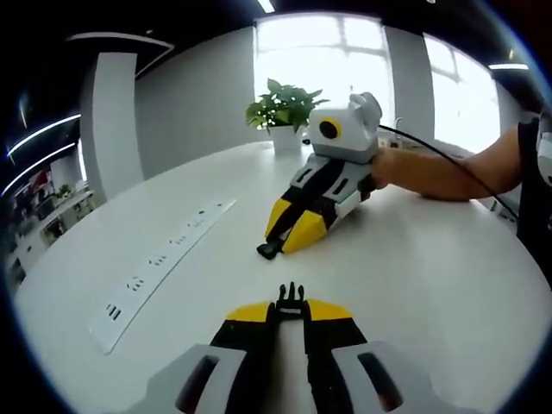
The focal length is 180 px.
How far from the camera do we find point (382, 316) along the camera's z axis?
0.106 m

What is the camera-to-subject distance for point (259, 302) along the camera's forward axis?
12.9 cm

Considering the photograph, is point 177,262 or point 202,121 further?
point 202,121

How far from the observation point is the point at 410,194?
30.5 cm

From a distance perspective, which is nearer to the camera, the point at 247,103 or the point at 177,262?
the point at 177,262

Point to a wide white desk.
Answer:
(448,285)

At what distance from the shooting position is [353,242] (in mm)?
189

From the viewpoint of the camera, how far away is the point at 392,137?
64.19 inches

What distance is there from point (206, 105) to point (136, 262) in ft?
8.370

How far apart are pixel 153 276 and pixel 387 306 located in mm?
220

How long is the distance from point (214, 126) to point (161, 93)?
48.83 inches

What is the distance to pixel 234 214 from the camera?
0.265 metres

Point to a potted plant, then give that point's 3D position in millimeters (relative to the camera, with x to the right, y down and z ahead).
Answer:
(281, 109), at (-11, -440, 658)

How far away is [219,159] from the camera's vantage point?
2.667 feet

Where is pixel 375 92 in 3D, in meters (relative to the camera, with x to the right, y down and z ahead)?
(1.128, -1.540, 1.661)

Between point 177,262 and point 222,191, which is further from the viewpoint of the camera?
point 222,191

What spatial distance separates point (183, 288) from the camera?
0.139m

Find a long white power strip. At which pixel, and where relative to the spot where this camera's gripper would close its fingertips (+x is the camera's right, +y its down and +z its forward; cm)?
(159, 263), offset (-13.9, 0.2, 4.4)

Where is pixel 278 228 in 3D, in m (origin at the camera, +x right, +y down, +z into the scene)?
(-0.007, 0.012, 0.196)

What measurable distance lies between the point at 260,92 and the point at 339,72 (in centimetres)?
103.4
